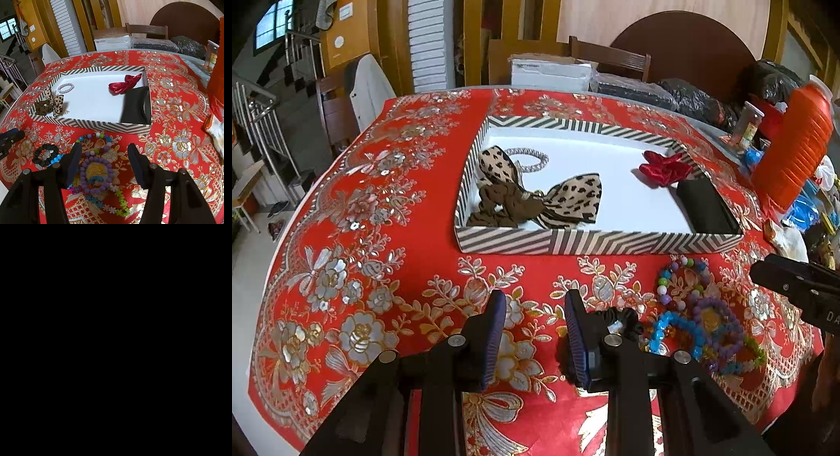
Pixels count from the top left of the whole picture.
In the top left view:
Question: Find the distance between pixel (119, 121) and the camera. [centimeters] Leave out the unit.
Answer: 23

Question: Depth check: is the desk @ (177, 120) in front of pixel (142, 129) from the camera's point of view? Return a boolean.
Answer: false

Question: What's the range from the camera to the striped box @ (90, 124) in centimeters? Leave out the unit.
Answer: 21

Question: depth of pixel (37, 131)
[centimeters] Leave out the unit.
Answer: 24

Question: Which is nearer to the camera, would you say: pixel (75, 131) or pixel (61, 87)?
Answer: pixel (75, 131)

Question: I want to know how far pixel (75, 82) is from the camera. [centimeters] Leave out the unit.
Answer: 37

